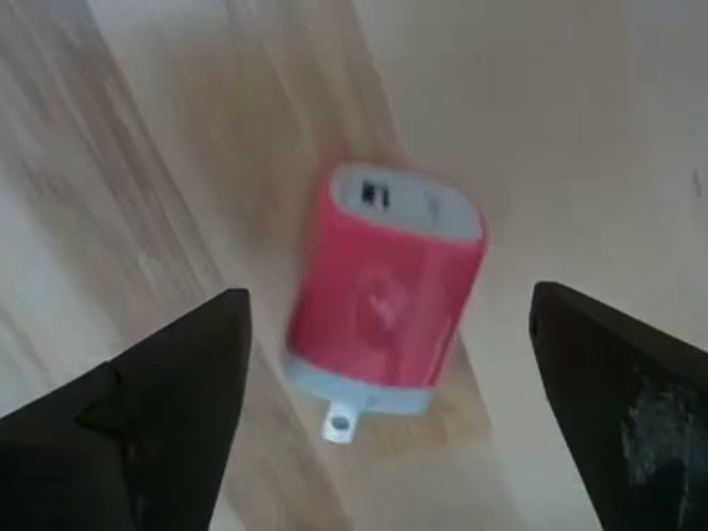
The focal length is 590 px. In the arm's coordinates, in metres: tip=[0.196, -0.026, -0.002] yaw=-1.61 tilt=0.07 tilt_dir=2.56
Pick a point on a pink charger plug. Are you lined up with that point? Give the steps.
Pink charger plug: at (399, 251)
Spot straight below the gripper: (398, 312)
Error right in the picture ≈ -0.001 m
Error up in the picture ≈ 0.018 m
Picture right, in the arm's axes = (cos(yaw), sin(yaw)) = (cos(-1.61), sin(-1.61)) = (-0.039, -0.999)
Picture up, in the arm's axes = (-sin(yaw), cos(yaw)) = (0.999, -0.039)
Move = error right × picture right + error up × picture up = -0.001 × (-0.039, -0.999) + 0.018 × (0.999, -0.039) = (0.018, 0.000) m
Target = tip + move = (0.196, -0.026) + (0.018, 0.000) = (0.214, -0.026) m
Length of the move = √(0.018² + 0.000²) = 0.018 m
Lined up (within 0.02 m)? 0.018 < 0.02, so yes
